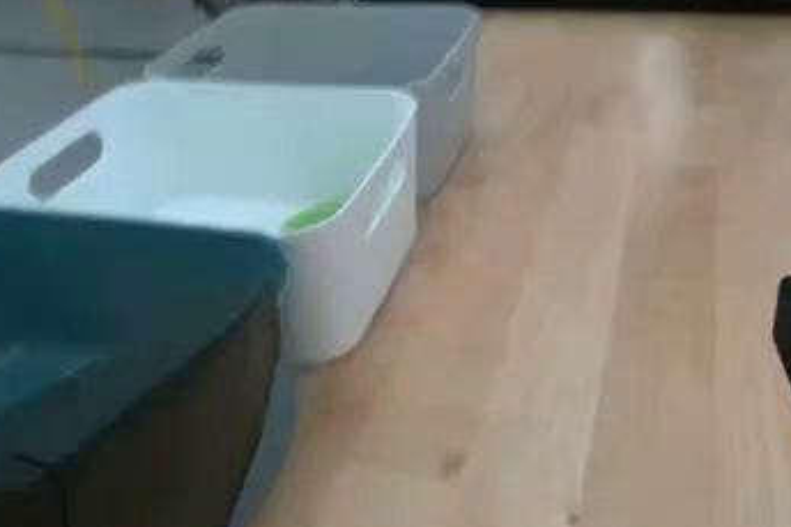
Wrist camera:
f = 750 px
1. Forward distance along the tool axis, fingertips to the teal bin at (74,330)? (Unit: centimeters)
Around 20.9 centimeters forward.
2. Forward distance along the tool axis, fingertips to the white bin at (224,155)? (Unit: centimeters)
Around 33.4 centimeters forward.
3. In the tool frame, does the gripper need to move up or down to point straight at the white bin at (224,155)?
It's down in the gripper's frame.
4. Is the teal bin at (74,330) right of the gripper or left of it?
Going by the photo, left.
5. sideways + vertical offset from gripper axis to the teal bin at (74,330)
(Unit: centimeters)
The gripper should go 19.1 centimeters left and 13.5 centimeters down.
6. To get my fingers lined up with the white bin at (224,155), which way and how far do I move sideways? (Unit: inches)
5.9 inches left, more or less.
